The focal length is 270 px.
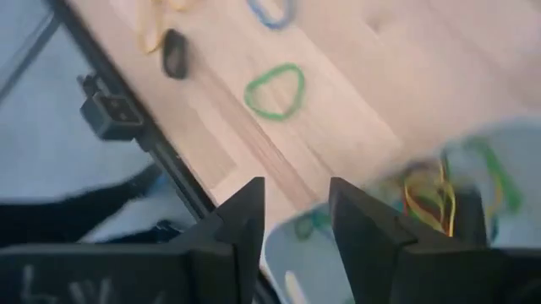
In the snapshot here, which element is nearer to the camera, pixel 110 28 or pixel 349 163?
pixel 349 163

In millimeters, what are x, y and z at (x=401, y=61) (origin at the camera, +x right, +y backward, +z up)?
(120, -246, 81)

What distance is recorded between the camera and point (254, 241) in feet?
0.274

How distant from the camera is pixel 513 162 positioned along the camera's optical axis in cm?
22.2

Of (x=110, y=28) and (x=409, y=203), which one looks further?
(x=110, y=28)

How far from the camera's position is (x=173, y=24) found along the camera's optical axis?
0.315 m

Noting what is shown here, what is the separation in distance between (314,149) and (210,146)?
0.370 feet

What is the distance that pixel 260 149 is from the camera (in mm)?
286

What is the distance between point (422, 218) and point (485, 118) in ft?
0.333

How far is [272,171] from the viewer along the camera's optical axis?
282 mm

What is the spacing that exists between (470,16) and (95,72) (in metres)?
0.407

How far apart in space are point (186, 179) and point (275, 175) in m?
0.104

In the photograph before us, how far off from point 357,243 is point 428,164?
191 mm

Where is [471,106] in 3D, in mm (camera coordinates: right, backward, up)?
(172, -231, 37)

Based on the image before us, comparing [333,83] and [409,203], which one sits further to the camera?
[333,83]

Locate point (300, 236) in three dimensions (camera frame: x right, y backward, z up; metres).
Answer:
(0.031, -0.265, -0.083)

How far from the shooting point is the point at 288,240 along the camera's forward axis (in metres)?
0.240

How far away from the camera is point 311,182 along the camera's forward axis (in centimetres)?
27.1

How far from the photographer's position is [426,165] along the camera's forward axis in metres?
0.235

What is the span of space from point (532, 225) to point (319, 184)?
171mm

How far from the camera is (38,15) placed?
1.296ft
